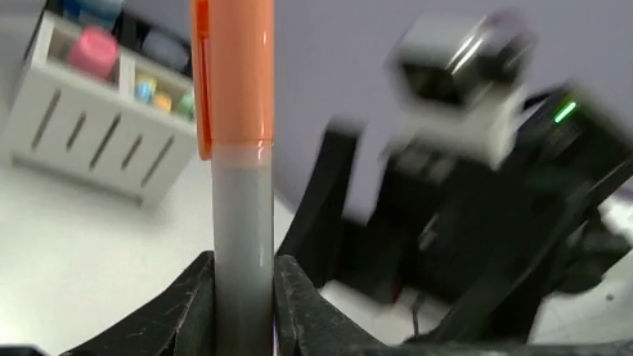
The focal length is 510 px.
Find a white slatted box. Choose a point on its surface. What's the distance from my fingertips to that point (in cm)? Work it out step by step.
Where the fingertips would meet: pixel (247, 262), depth ≈ 14.9 cm
White slatted box: pixel (76, 124), depth ≈ 51.3 cm
Ahead = object depth - fingertip depth = 51.3 - 14.9 = 36.4 cm
Right of the fingertips ≈ -18.9 cm
Down from the fingertips ≈ -10.2 cm
Distance = √(ahead² + right² + down²) = √(36.4² + (-18.9)² + (-10.2)²) = 42.3 cm
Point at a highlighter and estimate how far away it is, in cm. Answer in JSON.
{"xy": [230, 10], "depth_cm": 10.5}
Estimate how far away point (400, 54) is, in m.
0.257
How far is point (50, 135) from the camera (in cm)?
51.3
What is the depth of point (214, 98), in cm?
11.1
